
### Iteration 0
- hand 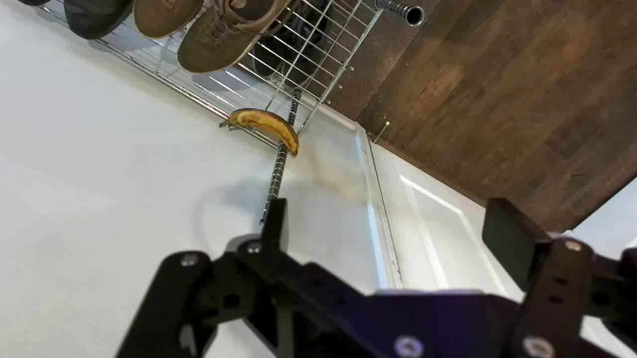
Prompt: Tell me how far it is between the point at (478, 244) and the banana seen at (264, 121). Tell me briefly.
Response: That's roughly 861 millimeters.


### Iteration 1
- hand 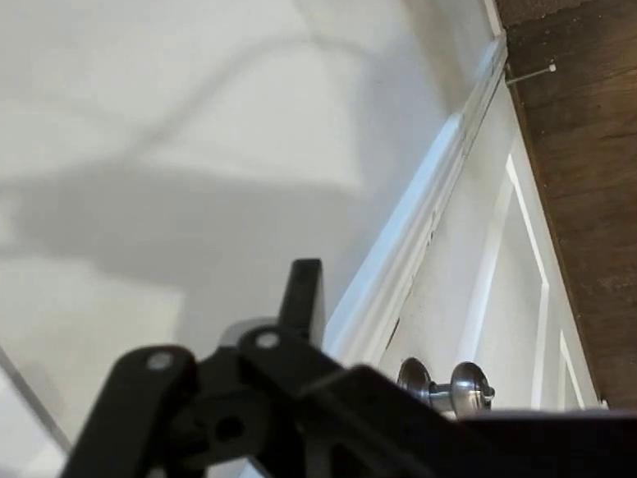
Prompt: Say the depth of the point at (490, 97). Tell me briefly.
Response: It's about 992 millimeters away.

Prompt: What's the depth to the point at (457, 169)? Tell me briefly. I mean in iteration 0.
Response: 1620 millimeters, roughly.

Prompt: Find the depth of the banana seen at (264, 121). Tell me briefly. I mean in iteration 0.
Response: Somewhere near 790 millimeters.

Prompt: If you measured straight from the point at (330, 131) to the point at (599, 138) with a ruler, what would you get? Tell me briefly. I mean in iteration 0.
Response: The distance is about 1157 millimeters.

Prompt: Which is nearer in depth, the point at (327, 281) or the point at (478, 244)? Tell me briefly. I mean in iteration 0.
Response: The point at (327, 281).

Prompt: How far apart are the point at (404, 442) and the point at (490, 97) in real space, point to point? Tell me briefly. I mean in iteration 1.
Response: I get 990 millimeters.

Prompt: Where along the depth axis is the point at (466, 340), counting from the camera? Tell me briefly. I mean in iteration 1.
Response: I'd estimate 655 millimeters.

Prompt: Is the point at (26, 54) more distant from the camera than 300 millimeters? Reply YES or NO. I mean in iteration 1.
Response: NO

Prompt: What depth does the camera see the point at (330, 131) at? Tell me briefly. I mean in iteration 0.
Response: Maybe 1291 millimeters.

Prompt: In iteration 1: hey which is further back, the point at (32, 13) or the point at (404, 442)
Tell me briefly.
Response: The point at (32, 13) is further.

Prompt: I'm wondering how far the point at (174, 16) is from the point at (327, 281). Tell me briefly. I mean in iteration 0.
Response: Estimated: 737 millimeters.

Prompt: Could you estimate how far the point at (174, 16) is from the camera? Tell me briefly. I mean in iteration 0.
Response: Close to 688 millimeters.

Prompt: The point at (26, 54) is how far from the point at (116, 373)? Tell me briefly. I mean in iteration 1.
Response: Somewhere around 173 millimeters.

